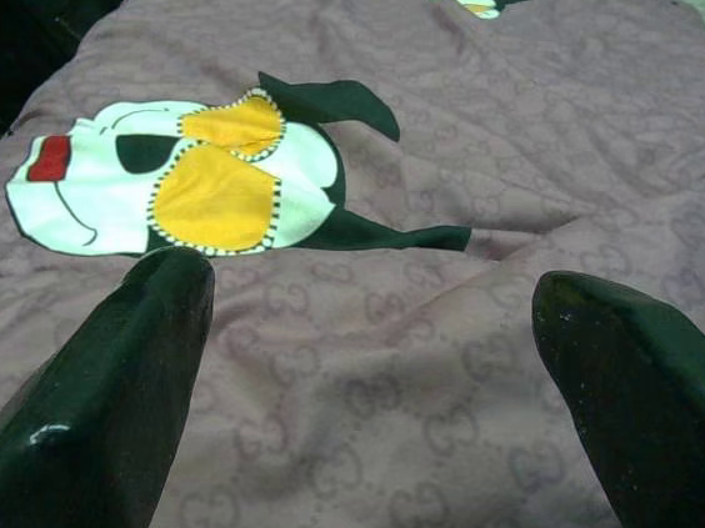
Tell me how far into the scene the spot at pixel x=359, y=59 sits, measured from the camera.
Answer:
The camera depth at the spot at pixel x=359, y=59 is 41.0 centimetres.
The spot at pixel x=201, y=81 is how far from the camera?
Answer:
The spot at pixel x=201, y=81 lies at roughly 36.2 centimetres from the camera.
What's the distance from my viewpoint to the spot at pixel x=225, y=56?
Answer:
The camera is separated from the spot at pixel x=225, y=56 by 38.3 centimetres.
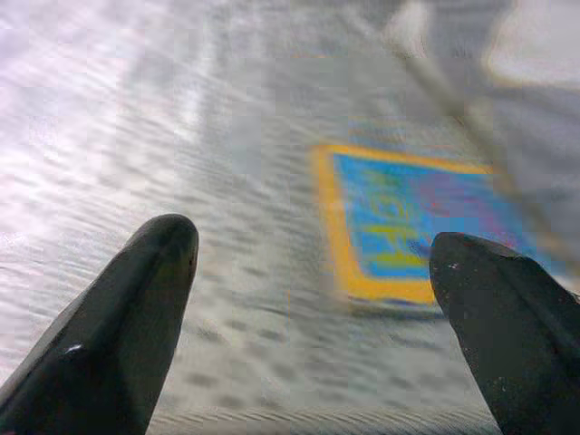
Tell me how far into the scene the spot at pixel x=301, y=126 sits, measured from the camera.
Answer:
The camera depth at the spot at pixel x=301, y=126 is 35.8 centimetres.
The spot at pixel x=275, y=175 is how far from the camera?
Answer:
The spot at pixel x=275, y=175 lies at roughly 29.3 centimetres from the camera.
What's the distance from my viewpoint to the spot at pixel x=314, y=165?
Answer:
The camera is separated from the spot at pixel x=314, y=165 by 31.1 centimetres.
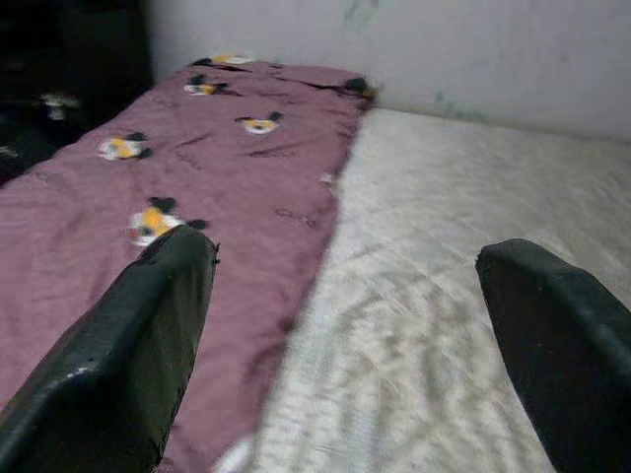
Tell me how far into the scene the spot at pixel x=124, y=288 sits, measured from the camera.
Answer:
The camera depth at the spot at pixel x=124, y=288 is 6.8 centimetres.
The spot at pixel x=291, y=264 is how far from the camera?
Answer:
The spot at pixel x=291, y=264 lies at roughly 62.7 centimetres from the camera.
What's the distance from my viewpoint to the spot at pixel x=491, y=289?
Answer:
The camera is separated from the spot at pixel x=491, y=289 by 9.8 centimetres.
